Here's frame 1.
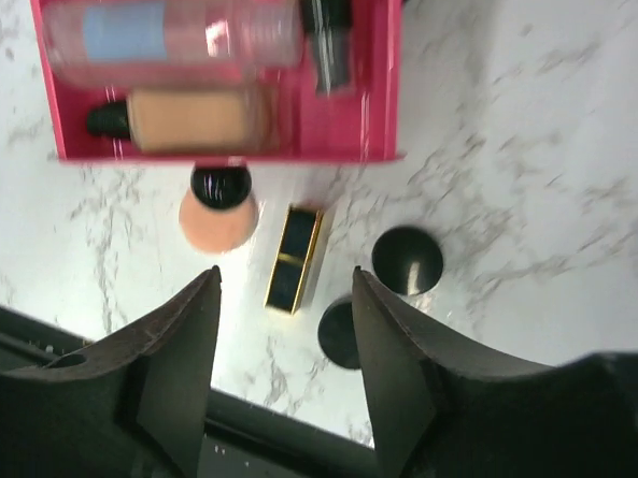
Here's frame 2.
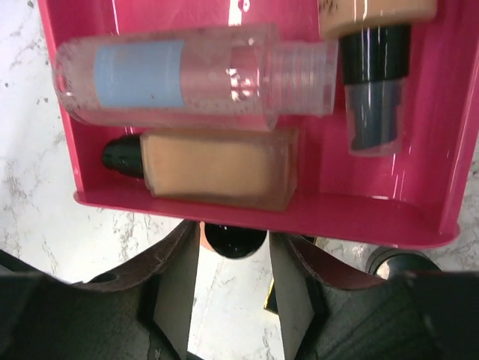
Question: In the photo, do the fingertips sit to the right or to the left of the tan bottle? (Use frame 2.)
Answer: left

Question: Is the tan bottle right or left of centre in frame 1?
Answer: left

